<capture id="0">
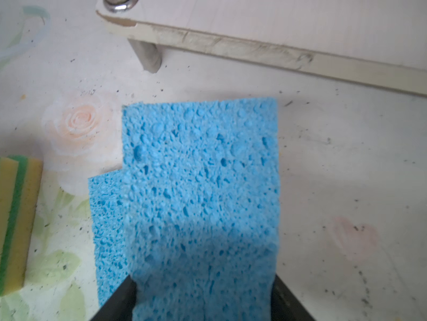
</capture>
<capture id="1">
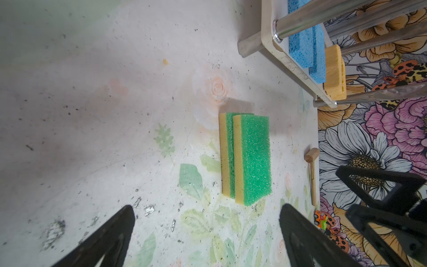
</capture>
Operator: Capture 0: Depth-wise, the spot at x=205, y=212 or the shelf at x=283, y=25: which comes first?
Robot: the spot at x=205, y=212
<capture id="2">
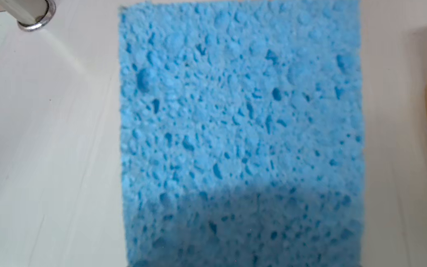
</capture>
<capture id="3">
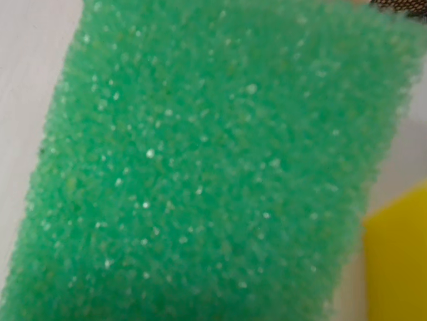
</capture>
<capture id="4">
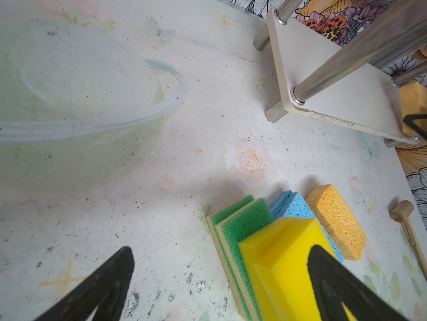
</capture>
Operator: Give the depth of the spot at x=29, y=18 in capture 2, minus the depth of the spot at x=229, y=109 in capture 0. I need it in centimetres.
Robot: 13.6 cm
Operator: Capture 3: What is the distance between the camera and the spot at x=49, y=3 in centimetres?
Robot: 15.9 cm
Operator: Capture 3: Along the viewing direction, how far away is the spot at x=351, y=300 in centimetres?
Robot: 13.4 cm
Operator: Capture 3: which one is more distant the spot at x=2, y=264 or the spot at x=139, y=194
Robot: the spot at x=2, y=264
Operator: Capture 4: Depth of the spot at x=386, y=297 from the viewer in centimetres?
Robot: 33.4 cm
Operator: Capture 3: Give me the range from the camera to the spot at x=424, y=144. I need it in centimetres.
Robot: 17.3 cm
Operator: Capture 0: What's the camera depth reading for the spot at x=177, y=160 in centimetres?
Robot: 8.0 cm
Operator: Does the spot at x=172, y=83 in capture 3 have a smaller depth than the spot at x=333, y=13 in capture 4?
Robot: yes
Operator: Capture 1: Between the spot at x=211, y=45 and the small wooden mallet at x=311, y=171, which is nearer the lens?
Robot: the spot at x=211, y=45
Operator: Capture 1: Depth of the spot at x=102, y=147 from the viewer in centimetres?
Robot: 13.1 cm
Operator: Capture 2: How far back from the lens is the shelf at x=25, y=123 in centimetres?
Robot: 19.4 cm
